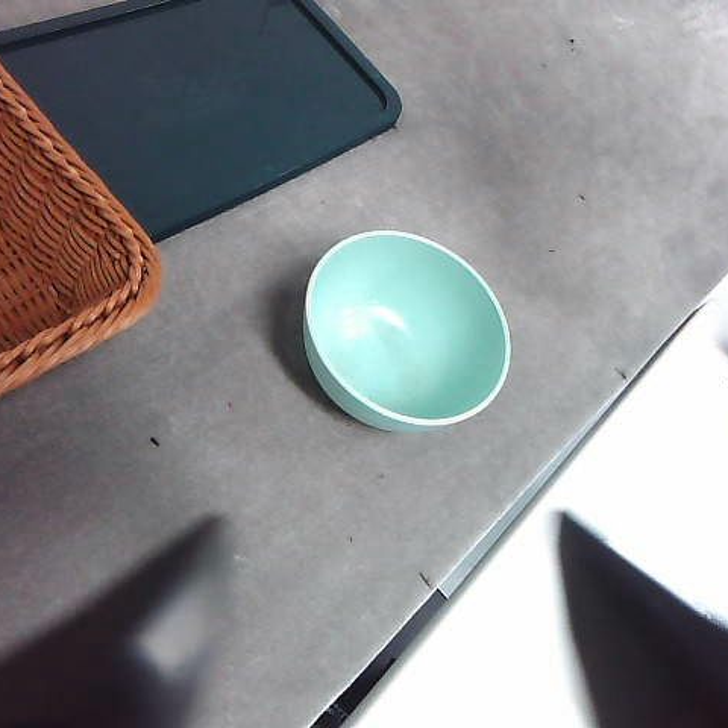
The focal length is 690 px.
Operator: Which way should the brown wicker basket @ <29, 258> slide to reach the farther side edge of the photo, left or right?
Robot: right
Operator: If this photo were rotated a quarter turn anticlockwise, which part would the plate @ <197, 105> end up in, top or bottom?
Robot: bottom
